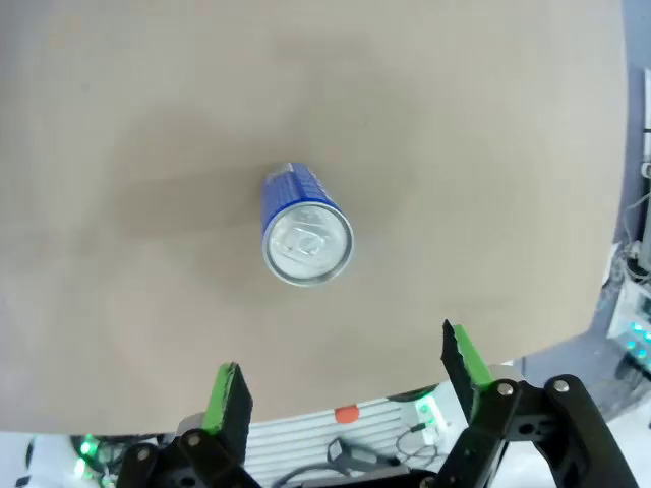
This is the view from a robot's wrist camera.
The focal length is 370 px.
d_depth(the spot at [304, 349], the spot at [435, 171]) (millimeters): 57
proximity winner the spot at [179, 341] vs the spot at [587, 439]: spot at [587, 439]
the spot at [328, 100] camera range (millimeters): 293
Euclidean the spot at [179, 341]–the spot at [304, 349] (millimeters): 135
